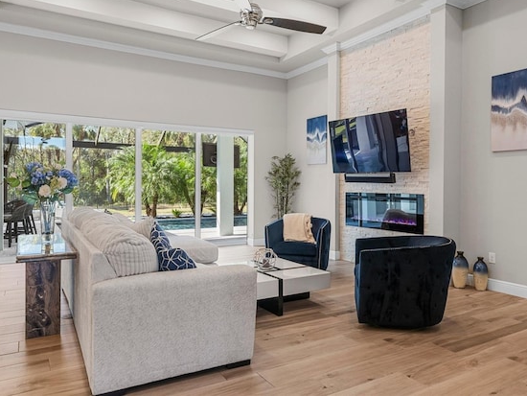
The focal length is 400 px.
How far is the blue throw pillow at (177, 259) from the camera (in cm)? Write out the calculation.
Opposite edges: (158, 266), (195, 263)
True span ≈ 24.2 cm
Span in pixels = √((195 − 158)² + (266 − 263)²) = 37 px
Distance from the camera = focal length × true span ÷ span in pixels = 400 × 24.2 ÷ 37 = 261.6 cm
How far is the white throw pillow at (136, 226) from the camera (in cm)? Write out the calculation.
Opposite edges: (120, 218), (150, 235)
True span ≈ 26.2 cm
Span in pixels = √((150 − 120)² + (235 − 218)²) = 34 px
Distance from the camera = focal length × true span ÷ span in pixels = 400 × 26.2 ÷ 34 = 308.2 cm
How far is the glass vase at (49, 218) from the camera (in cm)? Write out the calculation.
Opposite edges: (48, 200), (48, 240)
True span ≈ 34.7 cm
Span in pixels = 240 − 200 = 40 px
Distance from the camera = focal length × true span ÷ span in pixels = 400 × 34.7 ÷ 40 = 347.0 cm
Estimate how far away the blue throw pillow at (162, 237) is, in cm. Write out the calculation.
Opposite edges: (154, 221), (170, 249)
True span ≈ 21.8 cm
Span in pixels = √((170 − 154)² + (249 − 221)²) = 32 px
Distance from the camera = focal length × true span ÷ span in pixels = 400 × 21.8 ÷ 32 = 272.5 cm
